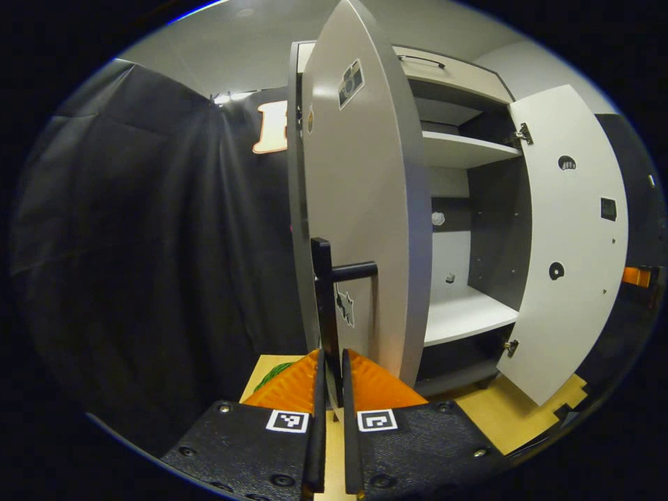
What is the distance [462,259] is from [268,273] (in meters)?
0.701

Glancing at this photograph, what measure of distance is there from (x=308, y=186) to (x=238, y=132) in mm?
728

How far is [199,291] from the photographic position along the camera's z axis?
0.649 metres

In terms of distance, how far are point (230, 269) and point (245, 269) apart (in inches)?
2.62

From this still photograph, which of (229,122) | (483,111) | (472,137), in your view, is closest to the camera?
(483,111)

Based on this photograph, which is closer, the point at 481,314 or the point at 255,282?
the point at 481,314

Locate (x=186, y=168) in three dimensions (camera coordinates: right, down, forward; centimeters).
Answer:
(-48.2, -30.7, 56.3)

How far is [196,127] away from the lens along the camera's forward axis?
1.887 feet

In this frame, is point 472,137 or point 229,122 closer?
point 472,137

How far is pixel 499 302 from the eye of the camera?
47.5cm

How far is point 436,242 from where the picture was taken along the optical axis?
0.601 m

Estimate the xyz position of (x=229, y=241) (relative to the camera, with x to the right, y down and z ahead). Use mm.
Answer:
(-407, -40, 804)

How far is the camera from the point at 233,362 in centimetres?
74.1

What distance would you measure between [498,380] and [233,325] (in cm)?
101.4

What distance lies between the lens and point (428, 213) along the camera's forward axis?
9.5cm

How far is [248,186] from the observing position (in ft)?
2.535

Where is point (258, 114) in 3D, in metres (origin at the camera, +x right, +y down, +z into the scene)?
(-0.312, -0.637, 0.718)

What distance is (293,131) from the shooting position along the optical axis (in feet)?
0.929

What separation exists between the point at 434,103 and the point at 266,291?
36.17 inches

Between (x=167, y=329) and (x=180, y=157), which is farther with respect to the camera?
(x=180, y=157)

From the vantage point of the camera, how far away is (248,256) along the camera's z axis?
0.823 m

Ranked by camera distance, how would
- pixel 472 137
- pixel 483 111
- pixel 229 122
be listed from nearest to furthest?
pixel 483 111 → pixel 472 137 → pixel 229 122

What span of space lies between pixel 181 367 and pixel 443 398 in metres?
0.772
